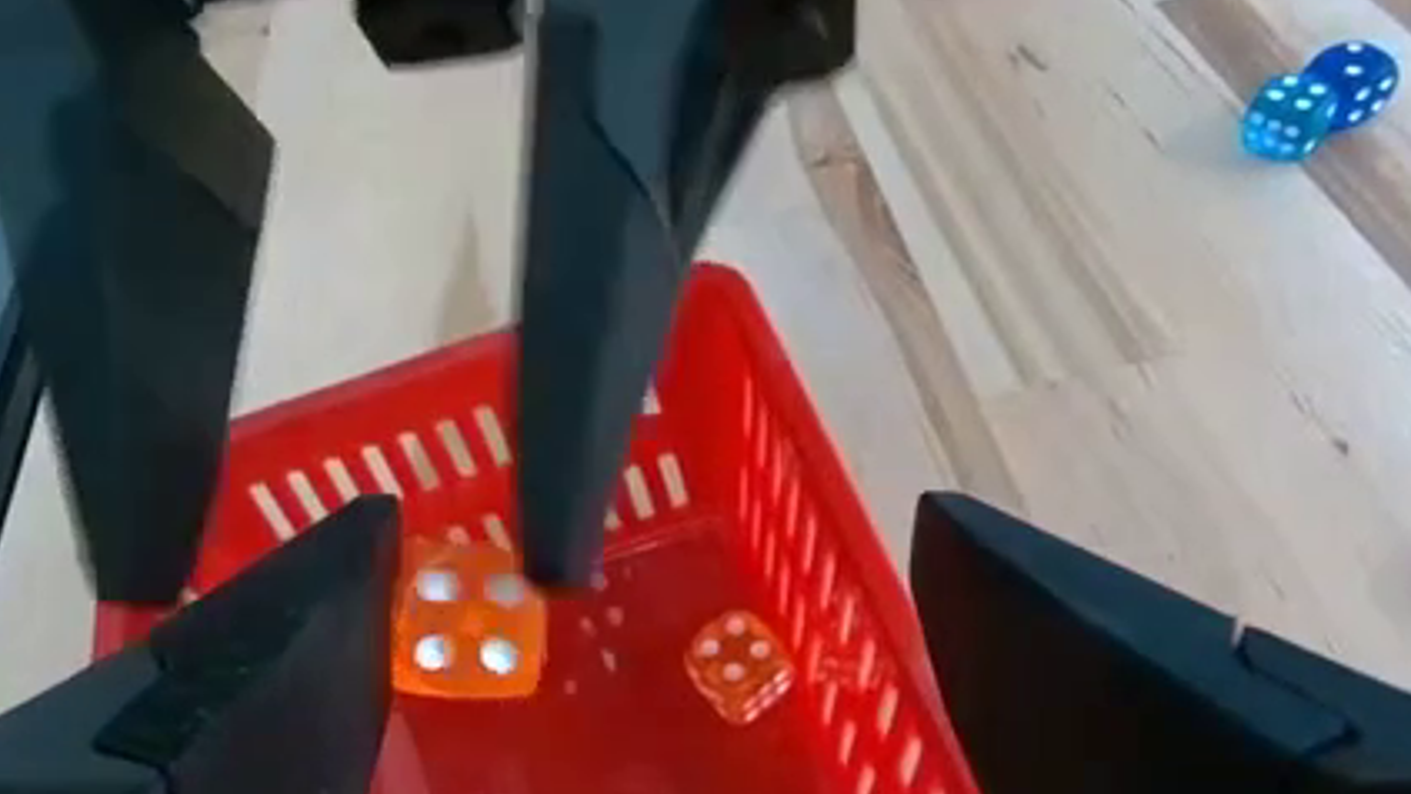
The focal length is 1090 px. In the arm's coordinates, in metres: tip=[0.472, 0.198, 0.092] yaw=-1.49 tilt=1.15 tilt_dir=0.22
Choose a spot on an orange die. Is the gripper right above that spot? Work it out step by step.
Orange die: pixel (738, 665)
Spot straight below the gripper: (678, 529)
Offset right in the picture ~ -0.006 m (measured parallel to the ground, though from here the point appears right of the landing spot)
Offset up in the picture ~ 0.028 m (measured parallel to the ground, though from here the point appears below the landing spot)
Picture right, in the arm's axes = (cos(yaw), sin(yaw)) = (cos(-1.49), sin(-1.49)) = (0.081, -0.997)
Picture up, in the arm's axes = (-sin(yaw), cos(yaw)) = (0.997, 0.081)
Move = offset right * picture right + offset up * picture up = -0.006 * (0.081, -0.997) + 0.028 * (0.997, 0.081) = (0.027, 0.008) m
New position = tip + move = (0.472, 0.198) + (0.027, 0.008) = (0.499, 0.206) m
Length of the move = sqrt(0.027**2 + 0.008**2) = 0.028 m
Lined up (within 0.02 m)? 0.028 >= 0.02, so no
